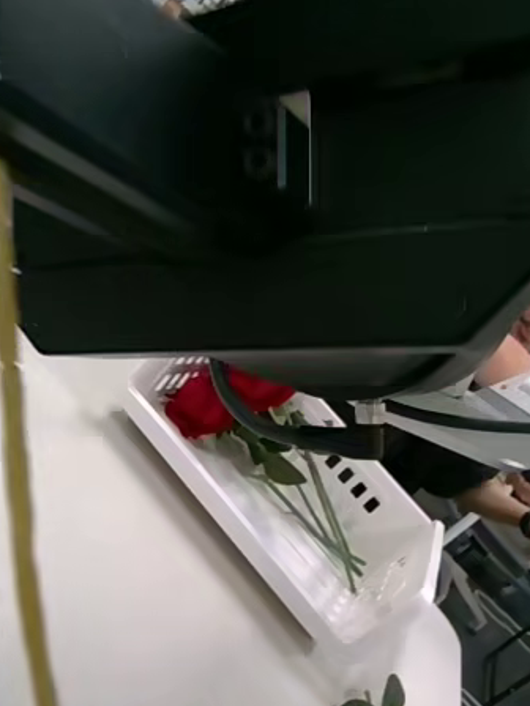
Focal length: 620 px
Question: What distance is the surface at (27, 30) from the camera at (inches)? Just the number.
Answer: 2.6

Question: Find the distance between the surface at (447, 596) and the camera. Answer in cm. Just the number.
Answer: 343.0

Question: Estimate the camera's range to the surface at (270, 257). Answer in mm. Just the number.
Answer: 113

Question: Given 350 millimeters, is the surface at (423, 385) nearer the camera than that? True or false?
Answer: true

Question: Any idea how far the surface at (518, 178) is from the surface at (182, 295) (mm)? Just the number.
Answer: 63

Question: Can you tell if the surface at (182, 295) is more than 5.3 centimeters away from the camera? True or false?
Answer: true

